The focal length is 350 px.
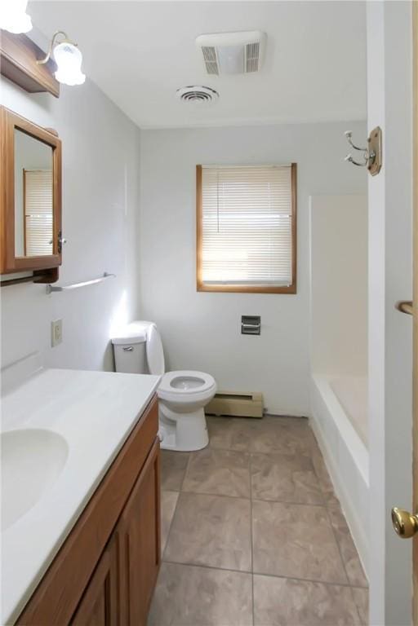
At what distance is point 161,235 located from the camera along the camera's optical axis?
116 inches

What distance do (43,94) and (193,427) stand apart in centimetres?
209

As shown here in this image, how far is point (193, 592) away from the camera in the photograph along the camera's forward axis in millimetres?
1401

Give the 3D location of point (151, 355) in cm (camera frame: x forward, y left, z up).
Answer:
(248, 41, -30)

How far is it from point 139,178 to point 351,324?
2.09 metres

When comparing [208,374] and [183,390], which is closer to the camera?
[183,390]

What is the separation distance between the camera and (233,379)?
2982 mm

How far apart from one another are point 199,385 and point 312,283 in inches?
46.9

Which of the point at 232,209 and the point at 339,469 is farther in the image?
the point at 232,209

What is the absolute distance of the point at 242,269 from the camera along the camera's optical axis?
2.88m

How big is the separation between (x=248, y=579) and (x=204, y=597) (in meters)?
0.20

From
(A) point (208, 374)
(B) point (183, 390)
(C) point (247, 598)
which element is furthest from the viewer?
(A) point (208, 374)

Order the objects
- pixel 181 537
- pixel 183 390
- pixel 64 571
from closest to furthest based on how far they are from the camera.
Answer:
pixel 64 571 → pixel 181 537 → pixel 183 390

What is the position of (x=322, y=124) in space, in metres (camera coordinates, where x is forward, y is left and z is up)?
(2.70, -0.87, 1.46)

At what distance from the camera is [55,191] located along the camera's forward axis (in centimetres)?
149

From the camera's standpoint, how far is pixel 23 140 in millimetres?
1273

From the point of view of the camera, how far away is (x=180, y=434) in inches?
96.0

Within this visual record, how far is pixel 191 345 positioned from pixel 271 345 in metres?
0.68

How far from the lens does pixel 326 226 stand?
8.93 feet

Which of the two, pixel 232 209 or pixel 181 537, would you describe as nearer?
pixel 181 537

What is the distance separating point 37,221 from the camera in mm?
1382

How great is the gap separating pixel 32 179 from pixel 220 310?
6.02ft

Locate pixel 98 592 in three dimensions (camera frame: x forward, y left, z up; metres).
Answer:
(0.77, 0.24, -0.62)
